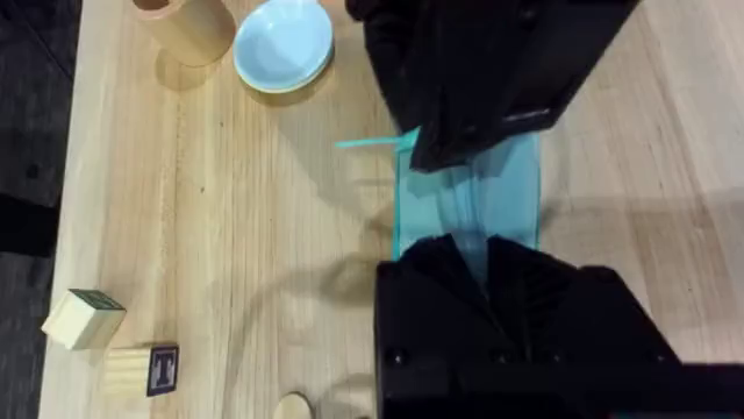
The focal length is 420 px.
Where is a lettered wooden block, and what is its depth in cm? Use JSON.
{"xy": [86, 315], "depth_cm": 27.5}
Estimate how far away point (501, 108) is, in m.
0.11
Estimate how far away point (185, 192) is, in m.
0.32
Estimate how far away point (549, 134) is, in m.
0.28
